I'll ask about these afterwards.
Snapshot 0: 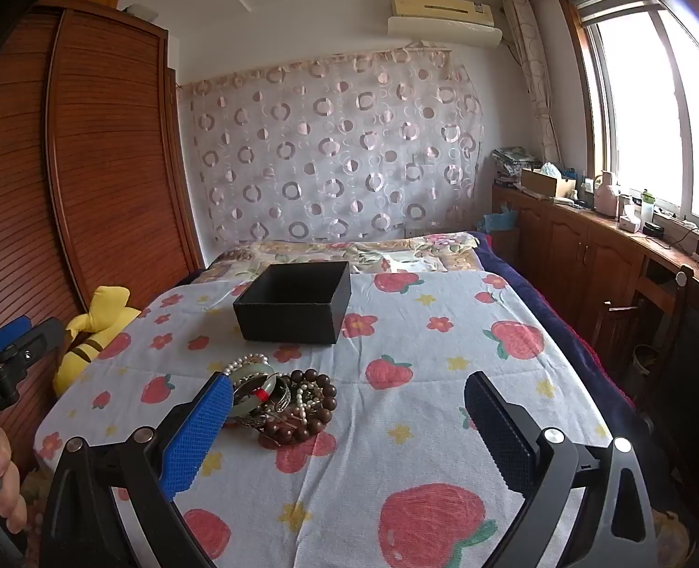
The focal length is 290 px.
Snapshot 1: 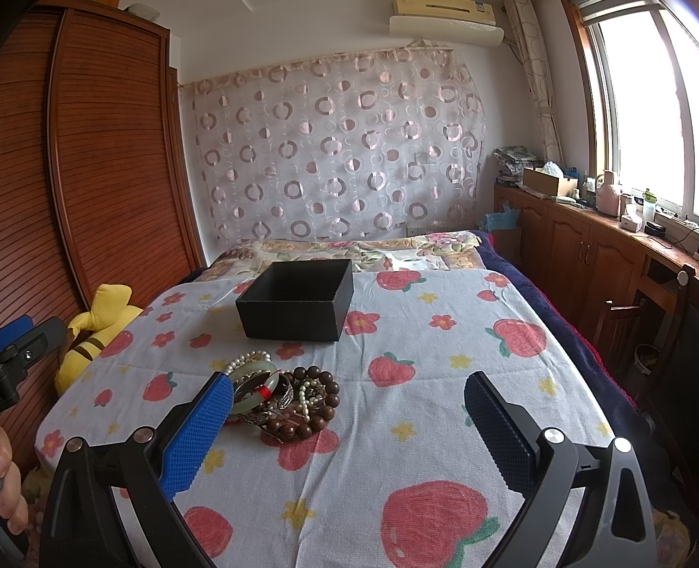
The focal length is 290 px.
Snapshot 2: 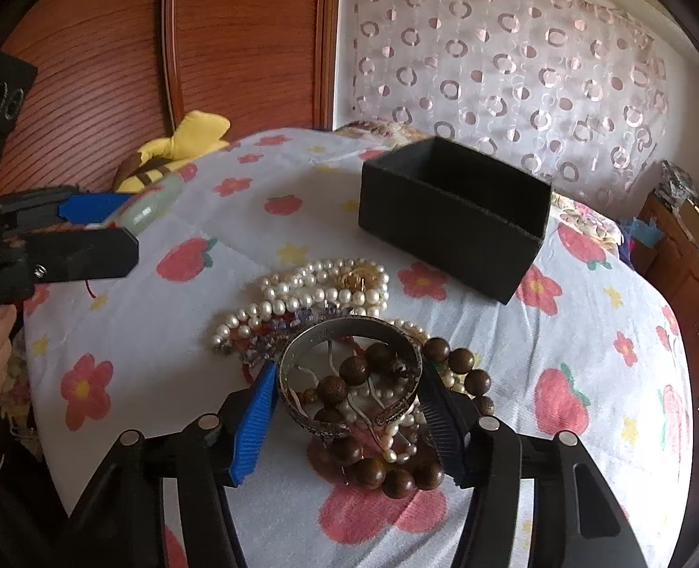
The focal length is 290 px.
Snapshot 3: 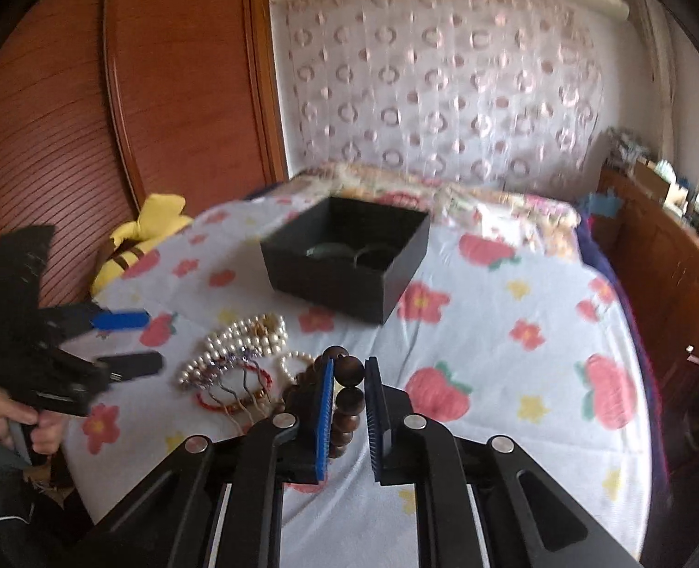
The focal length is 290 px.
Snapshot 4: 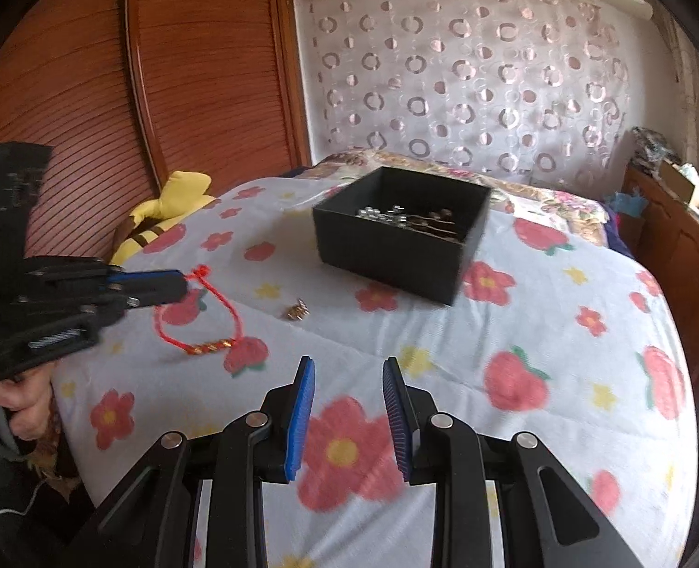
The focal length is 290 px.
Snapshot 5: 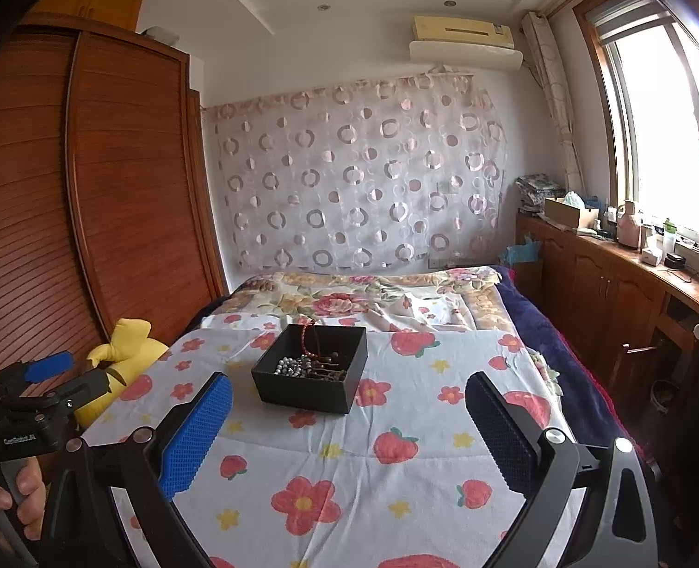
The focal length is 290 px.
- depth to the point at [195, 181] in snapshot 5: 1.2 metres
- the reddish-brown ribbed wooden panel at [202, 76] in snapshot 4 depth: 0.7 metres
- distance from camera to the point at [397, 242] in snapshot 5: 2.2 metres
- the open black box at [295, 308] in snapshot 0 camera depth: 0.3 metres
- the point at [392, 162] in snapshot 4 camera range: 1.3 metres
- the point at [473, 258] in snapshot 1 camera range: 1.2 metres
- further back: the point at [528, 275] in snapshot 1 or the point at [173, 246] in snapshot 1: the point at [528, 275] in snapshot 1
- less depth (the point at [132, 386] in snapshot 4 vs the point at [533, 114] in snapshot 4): the point at [132, 386] in snapshot 4
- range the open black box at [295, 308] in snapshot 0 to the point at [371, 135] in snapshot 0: 2.0 metres
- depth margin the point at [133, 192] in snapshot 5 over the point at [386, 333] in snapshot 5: 0.3 metres
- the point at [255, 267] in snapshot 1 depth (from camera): 1.3 metres
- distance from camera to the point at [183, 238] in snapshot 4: 0.3 metres
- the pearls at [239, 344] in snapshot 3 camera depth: 0.2 metres
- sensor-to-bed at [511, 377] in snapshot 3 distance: 0.2 metres
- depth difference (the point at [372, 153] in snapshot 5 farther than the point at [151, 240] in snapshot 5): 1.0 metres
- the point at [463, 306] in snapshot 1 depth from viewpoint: 0.4 metres
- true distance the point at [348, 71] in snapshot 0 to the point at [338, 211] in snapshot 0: 1.1 metres
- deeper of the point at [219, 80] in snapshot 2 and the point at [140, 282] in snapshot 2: the point at [219, 80] in snapshot 2
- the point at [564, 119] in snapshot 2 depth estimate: 1.2 metres
